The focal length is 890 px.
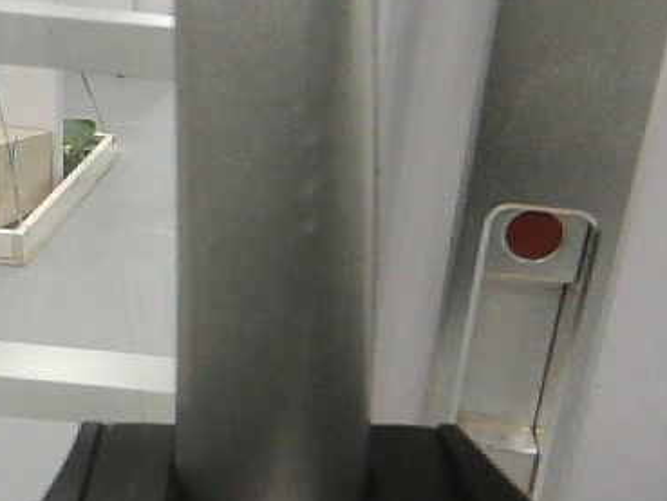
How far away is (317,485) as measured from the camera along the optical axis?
94mm

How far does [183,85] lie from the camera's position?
0.083m

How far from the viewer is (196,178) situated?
86 millimetres

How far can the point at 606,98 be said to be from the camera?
192 millimetres

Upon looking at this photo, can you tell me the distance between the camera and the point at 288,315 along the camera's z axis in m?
0.089

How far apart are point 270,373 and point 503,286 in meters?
0.131

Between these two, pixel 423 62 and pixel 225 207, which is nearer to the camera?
pixel 225 207

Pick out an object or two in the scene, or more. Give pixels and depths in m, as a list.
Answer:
- grey handle (270, 207): 0.086 m

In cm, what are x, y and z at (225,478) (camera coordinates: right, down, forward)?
(-1.1, 2.4, 9.3)

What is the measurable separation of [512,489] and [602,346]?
12.7 cm

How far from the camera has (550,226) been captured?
0.666 feet

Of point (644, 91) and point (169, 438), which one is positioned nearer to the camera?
point (169, 438)

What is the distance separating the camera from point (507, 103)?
0.657 ft

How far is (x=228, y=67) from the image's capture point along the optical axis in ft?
0.271

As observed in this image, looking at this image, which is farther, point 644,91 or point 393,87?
point 393,87

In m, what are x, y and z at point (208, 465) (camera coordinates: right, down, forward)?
(-0.013, 0.023, 0.093)
